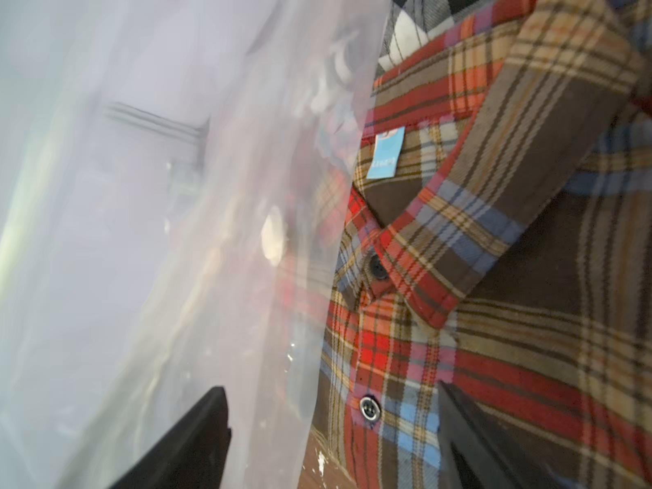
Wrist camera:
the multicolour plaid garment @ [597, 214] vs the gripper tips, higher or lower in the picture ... higher
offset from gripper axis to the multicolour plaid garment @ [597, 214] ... right 10 cm / up 5 cm
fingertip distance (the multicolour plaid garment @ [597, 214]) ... 12 cm
